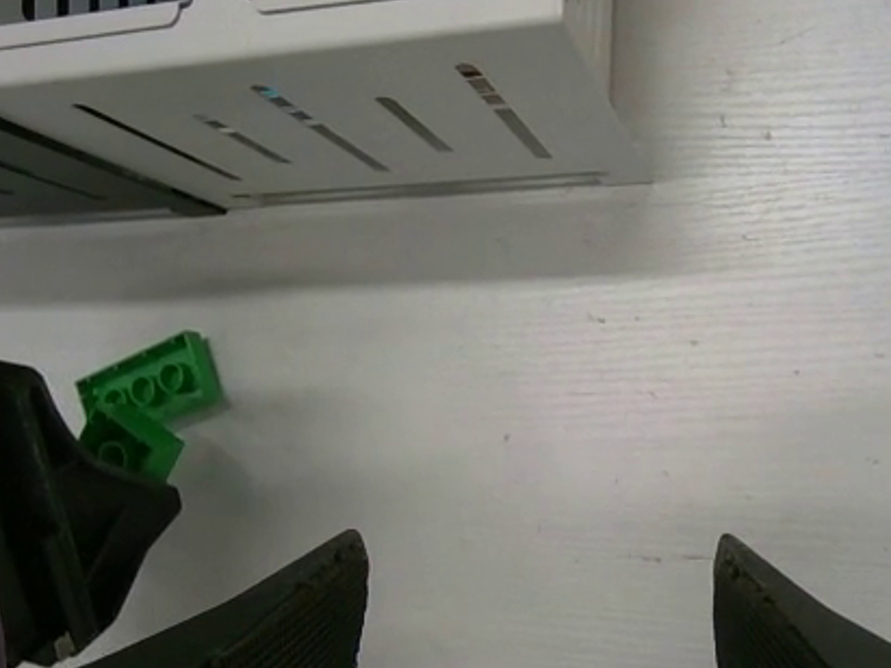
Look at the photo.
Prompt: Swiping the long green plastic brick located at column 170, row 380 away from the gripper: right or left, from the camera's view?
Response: Left.

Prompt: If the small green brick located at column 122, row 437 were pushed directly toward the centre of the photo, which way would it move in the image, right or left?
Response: Right.

